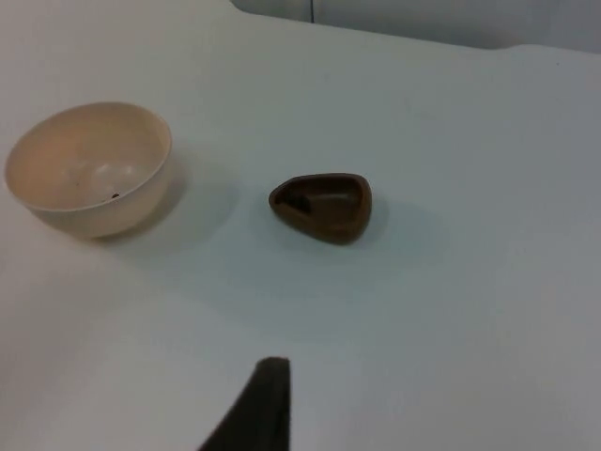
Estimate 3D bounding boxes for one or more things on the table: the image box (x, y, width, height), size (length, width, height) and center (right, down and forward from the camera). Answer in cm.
- brown wooden bowl: [269, 173, 103, 71]; [9.2, 6.6, 2.6]; [1.8, -1.5, 52.3] cm

